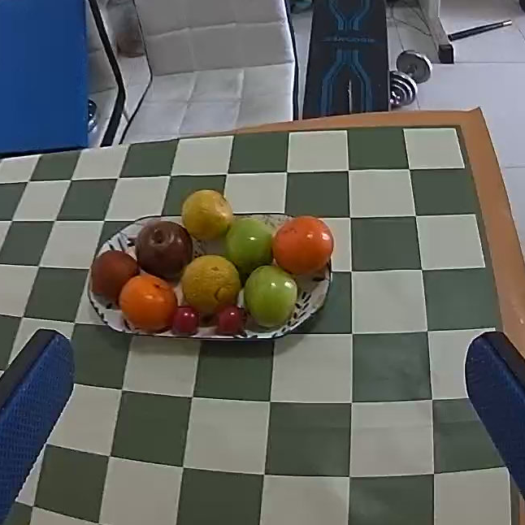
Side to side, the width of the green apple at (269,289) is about 52 millimeters.
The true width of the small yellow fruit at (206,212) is 54 millimeters.
